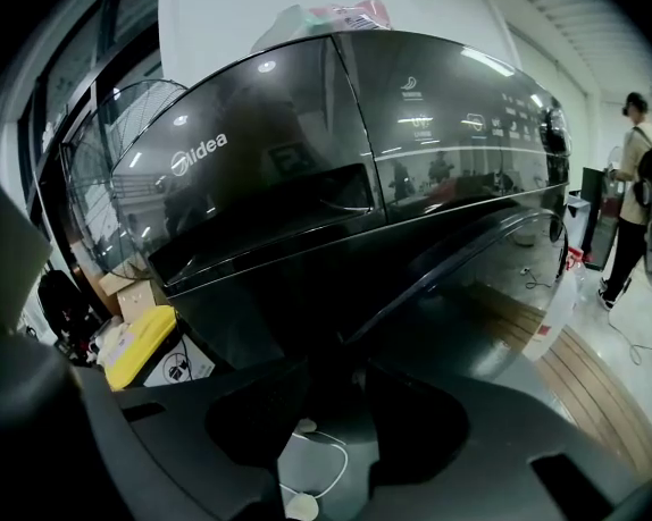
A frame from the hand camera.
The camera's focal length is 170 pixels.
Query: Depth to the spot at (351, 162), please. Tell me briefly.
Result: Its depth is about 91 mm.
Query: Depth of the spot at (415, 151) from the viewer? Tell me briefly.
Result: It's 88 mm away.
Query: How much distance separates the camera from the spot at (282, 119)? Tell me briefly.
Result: The spot at (282, 119) sits about 80 mm away.
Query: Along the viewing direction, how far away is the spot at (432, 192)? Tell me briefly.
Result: It's about 97 mm away.
